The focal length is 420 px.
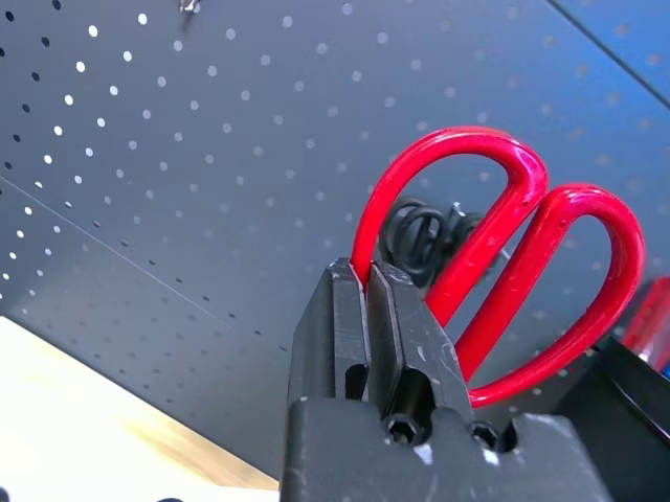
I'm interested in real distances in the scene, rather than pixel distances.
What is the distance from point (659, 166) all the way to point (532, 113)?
0.255ft

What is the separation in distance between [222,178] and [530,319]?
0.740 ft

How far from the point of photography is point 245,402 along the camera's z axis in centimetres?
35.1

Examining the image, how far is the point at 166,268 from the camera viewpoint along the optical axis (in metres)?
0.304

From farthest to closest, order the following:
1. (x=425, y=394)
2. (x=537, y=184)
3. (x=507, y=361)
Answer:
(x=507, y=361), (x=537, y=184), (x=425, y=394)

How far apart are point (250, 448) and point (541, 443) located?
361 millimetres

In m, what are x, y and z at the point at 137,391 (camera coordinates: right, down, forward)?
(-0.172, 0.122, 0.363)

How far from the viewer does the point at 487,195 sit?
0.811 ft

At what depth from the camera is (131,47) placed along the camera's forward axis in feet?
0.795

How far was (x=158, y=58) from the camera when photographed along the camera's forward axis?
0.243m

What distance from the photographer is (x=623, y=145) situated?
226 mm

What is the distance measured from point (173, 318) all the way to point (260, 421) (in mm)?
119

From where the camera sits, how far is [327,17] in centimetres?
21.9

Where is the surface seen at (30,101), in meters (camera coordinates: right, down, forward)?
(-0.195, -0.098, 0.266)

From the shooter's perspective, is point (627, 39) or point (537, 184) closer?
point (537, 184)

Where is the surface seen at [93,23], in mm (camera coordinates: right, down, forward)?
(-139, -134, 239)

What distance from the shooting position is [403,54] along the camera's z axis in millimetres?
222

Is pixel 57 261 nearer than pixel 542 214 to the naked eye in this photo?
No

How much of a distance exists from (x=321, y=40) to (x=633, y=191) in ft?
0.646

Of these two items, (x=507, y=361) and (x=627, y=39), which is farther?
(x=507, y=361)

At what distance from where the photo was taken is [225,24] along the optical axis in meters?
0.229

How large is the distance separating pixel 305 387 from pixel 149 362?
0.317 m

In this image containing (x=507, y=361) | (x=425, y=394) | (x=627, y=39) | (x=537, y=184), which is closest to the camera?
(x=425, y=394)
